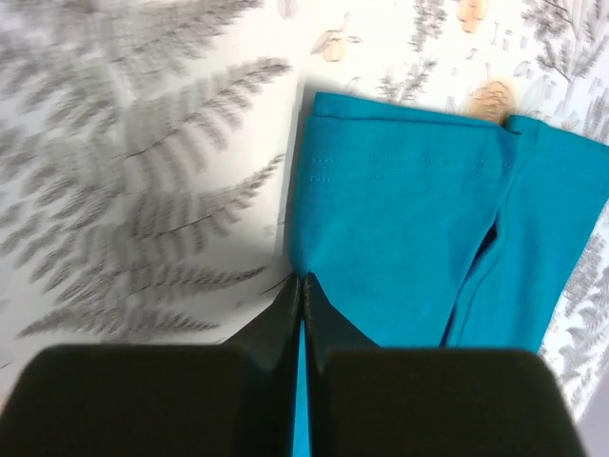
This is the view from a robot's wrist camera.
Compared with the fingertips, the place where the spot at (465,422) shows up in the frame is lower.
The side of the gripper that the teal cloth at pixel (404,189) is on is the right.
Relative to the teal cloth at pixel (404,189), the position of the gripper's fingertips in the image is lower.
